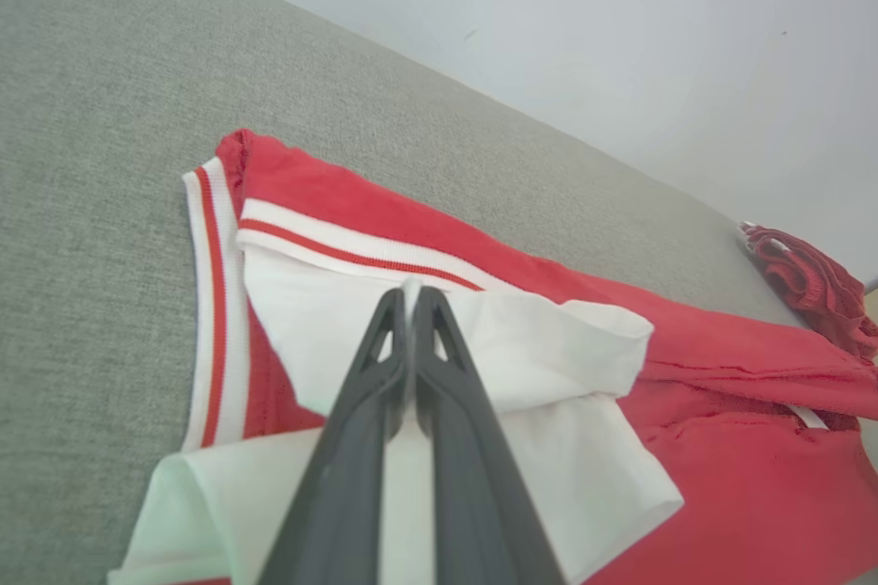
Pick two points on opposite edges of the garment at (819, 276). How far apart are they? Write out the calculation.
Real size ≈ 5.8 cm
Endpoints: (793, 307), (834, 260)
Apparent size = √((834 - 793)² + (307 - 260)²) = 62 px
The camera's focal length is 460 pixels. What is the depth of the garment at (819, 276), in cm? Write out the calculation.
Distance = focal length · real size / apparent size = 460 · 5.8 / 62 = 43.0 cm
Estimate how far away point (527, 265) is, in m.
0.219
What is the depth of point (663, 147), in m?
0.711
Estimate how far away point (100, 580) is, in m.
0.100
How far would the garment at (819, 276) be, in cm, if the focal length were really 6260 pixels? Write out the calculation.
Distance = focal length · real size / apparent size = 6260 · 5.8 / 62 = 585.6 cm
